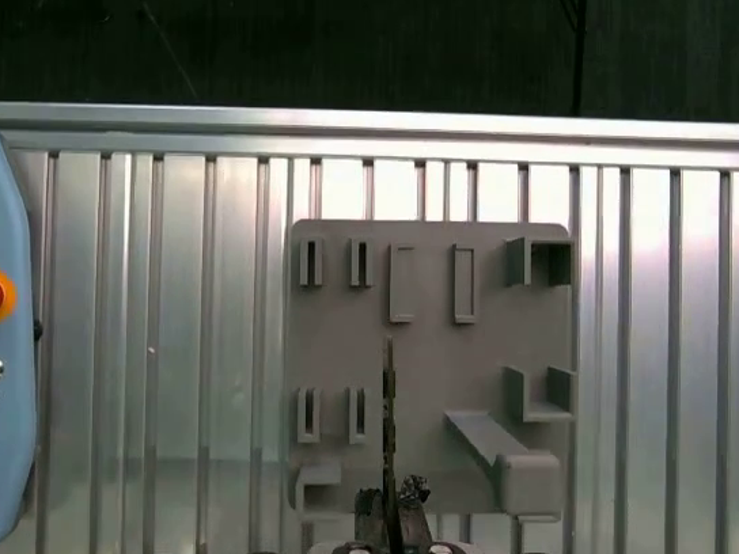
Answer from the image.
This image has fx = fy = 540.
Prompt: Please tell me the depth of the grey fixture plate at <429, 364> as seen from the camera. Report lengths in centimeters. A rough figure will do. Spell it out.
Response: forty centimetres

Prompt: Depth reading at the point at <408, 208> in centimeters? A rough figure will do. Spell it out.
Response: forty-one centimetres

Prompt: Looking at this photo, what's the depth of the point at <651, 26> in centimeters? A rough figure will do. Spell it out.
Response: one hundred twenty-six centimetres

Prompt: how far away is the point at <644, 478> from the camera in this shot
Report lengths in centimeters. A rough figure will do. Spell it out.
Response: forty-one centimetres

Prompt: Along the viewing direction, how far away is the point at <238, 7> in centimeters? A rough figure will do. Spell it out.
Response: one hundred twenty-one centimetres

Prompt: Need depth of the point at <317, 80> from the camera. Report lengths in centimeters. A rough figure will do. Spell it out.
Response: one hundred twenty-one centimetres

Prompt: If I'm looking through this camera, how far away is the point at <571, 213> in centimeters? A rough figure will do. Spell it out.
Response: forty-two centimetres

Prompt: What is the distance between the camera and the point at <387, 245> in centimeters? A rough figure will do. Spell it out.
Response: forty centimetres

